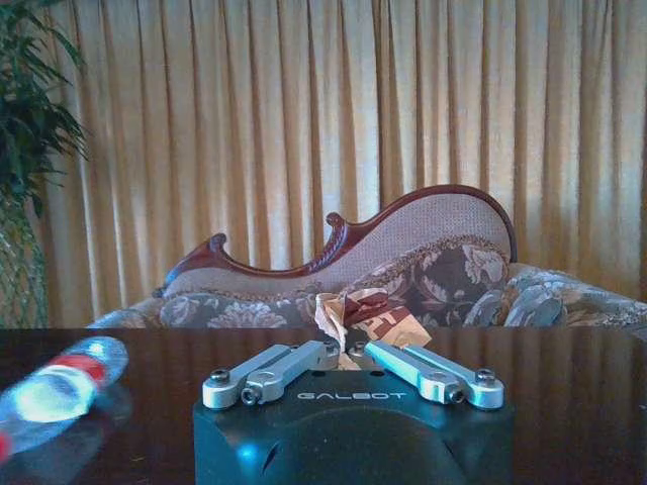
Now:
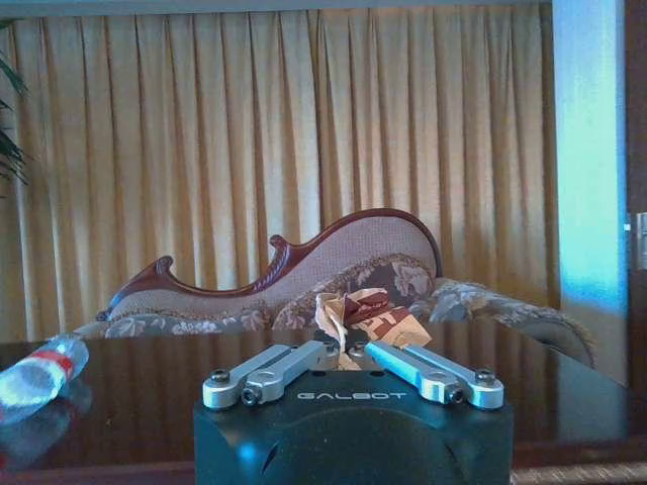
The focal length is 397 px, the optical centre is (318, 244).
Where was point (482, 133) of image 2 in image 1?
[569, 98]
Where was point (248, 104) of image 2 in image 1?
[304, 72]
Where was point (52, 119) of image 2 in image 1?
[110, 94]
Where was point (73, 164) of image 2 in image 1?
[130, 139]
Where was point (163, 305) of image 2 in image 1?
[216, 284]
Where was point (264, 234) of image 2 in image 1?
[320, 212]
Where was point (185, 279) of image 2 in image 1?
[239, 257]
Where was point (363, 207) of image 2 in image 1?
[427, 183]
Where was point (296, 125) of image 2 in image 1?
[355, 94]
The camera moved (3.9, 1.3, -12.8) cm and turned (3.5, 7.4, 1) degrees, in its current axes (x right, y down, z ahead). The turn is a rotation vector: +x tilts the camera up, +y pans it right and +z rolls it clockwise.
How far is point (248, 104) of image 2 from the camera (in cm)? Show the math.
Match in image 1: (304, 72)
Lens distortion: small
Without the rotation = (304, 72) rotated by (-3.5, -7.4, -1) degrees = (250, 99)
Shift in y = 99 - 104 = -5 px, too small to triangulate
Depth by eye ≈ 247.0 cm
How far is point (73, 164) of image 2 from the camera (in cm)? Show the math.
Match in image 1: (130, 139)
Lens distortion: small
Without the rotation = (130, 139) rotated by (-3.5, -7.4, -1) degrees = (64, 162)
Shift in x = 64 - 73 = -9 px, too small to triangulate
Depth by eye ≈ 244.6 cm
